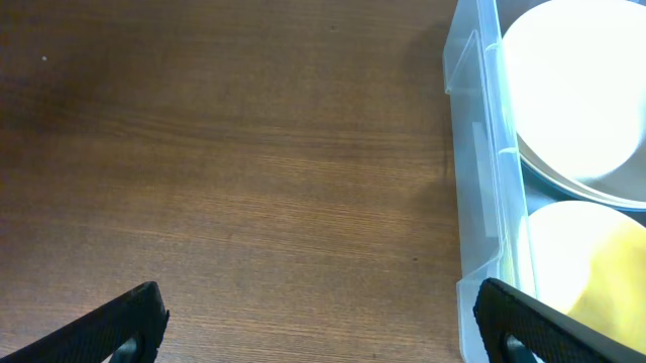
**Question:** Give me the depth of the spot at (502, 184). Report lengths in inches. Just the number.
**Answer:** 7.6

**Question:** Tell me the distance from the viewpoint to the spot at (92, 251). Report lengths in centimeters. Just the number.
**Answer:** 31.4

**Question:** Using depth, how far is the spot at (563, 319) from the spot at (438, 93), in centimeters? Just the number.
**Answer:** 33.9

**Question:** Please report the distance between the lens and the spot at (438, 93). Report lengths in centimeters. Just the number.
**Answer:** 37.1

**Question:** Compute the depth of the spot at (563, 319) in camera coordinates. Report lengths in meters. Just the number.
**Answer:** 0.068

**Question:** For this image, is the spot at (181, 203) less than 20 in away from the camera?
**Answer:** yep

